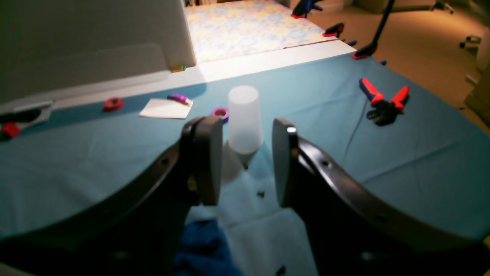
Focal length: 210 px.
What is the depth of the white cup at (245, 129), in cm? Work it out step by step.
Actual size ≈ 14.9 cm
Edge pixels: (245, 85), (245, 153)
Apparent size = 153 - 85 = 68 px
Distance from the camera = focal length · actual size / apparent size = 210 · 14.9 / 68 = 46.0 cm
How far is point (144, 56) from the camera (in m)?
0.69
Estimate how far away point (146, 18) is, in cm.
62.1
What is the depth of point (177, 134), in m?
0.52
